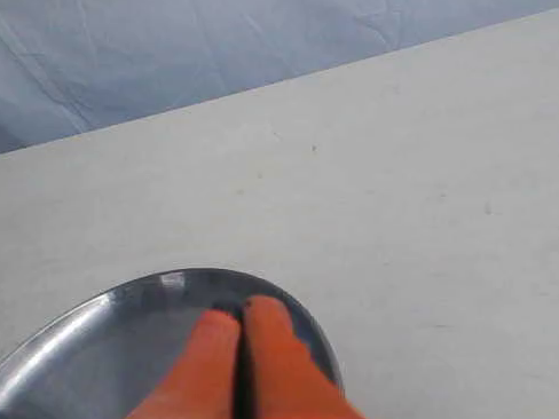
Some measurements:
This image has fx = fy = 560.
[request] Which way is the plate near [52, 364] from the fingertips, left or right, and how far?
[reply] 13.4 cm left
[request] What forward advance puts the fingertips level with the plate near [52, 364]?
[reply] 23.6 cm
